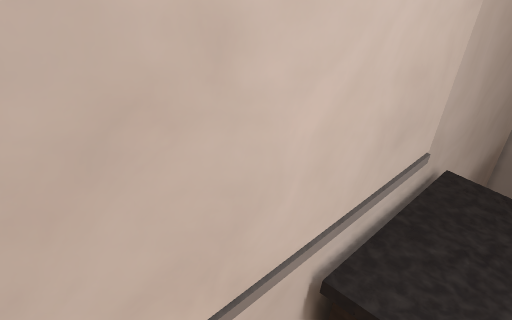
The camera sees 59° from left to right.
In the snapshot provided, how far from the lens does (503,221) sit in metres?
1.665

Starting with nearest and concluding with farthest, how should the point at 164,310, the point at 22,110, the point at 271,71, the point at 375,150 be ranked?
the point at 22,110 < the point at 271,71 < the point at 164,310 < the point at 375,150

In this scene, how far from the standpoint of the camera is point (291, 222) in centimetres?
104.9

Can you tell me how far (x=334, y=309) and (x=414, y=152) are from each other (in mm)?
603

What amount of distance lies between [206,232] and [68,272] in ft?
0.854

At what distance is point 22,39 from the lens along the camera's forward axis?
0.423 meters

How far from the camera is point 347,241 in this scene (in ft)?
4.790

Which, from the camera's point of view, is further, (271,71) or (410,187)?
(410,187)

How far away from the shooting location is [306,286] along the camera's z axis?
1.346m

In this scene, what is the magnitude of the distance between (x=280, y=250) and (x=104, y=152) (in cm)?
61.3

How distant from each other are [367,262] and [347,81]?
2.183 feet

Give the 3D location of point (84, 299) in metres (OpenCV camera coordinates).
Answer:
(-0.241, 0.196, 0.636)

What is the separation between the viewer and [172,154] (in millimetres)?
645

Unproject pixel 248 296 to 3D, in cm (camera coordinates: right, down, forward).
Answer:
(-1.7, 30.7, 101.9)

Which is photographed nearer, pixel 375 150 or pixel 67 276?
pixel 67 276

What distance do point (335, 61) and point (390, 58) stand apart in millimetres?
258

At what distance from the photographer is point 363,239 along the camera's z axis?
158.8 cm

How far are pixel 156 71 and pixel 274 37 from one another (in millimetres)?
228

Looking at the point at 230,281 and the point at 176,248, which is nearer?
the point at 176,248

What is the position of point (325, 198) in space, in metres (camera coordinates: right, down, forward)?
(0.175, 0.097, 1.141)

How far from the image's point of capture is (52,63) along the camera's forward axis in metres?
0.455

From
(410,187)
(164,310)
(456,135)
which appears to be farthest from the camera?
(456,135)

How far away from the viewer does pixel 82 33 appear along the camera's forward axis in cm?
46.5
